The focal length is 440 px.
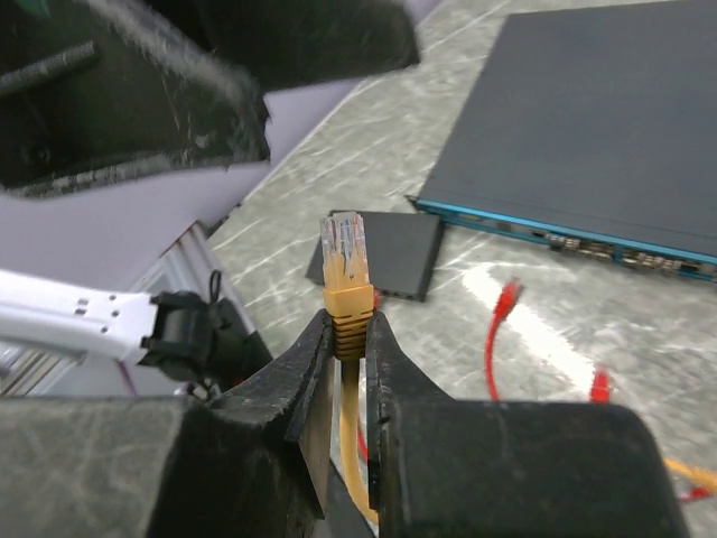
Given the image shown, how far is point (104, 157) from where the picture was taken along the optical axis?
103mm

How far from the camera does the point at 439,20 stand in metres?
0.70

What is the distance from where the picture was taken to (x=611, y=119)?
1.428ft

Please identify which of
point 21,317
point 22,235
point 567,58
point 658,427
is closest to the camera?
point 658,427

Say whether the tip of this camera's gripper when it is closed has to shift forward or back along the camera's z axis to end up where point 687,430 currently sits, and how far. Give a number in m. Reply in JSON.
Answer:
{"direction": "forward", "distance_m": 0.191}

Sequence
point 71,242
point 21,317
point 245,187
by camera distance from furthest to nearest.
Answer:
point 245,187 → point 71,242 → point 21,317

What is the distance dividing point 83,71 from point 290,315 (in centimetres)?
50.3

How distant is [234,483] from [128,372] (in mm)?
734

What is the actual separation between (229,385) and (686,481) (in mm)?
465

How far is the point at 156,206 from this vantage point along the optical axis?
27.87 inches

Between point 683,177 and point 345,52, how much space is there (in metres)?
0.39

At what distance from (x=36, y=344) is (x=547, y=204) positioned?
0.51 metres

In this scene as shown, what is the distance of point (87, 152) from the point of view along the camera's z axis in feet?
0.35

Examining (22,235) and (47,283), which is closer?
(47,283)

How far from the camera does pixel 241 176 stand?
2.490 feet

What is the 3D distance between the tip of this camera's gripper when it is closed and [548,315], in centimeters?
33.2

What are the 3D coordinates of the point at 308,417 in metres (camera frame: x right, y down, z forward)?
(-0.011, 0.029, 0.083)

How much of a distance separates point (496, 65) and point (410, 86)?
0.16 metres

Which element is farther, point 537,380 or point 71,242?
point 71,242

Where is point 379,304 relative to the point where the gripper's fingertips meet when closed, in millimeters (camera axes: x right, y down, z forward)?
(20, 26, 372)

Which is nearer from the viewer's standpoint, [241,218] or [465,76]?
[465,76]

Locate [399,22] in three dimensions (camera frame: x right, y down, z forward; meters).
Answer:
(0.008, -0.057, 0.103)

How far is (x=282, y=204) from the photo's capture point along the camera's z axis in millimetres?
681

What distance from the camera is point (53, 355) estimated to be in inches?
31.03

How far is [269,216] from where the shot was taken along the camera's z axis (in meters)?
0.68

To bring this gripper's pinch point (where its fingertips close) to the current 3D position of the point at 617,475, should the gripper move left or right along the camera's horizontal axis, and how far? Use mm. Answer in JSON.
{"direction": "right", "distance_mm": 23}

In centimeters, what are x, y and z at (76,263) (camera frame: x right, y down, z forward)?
(-46.1, -0.4, 69.3)
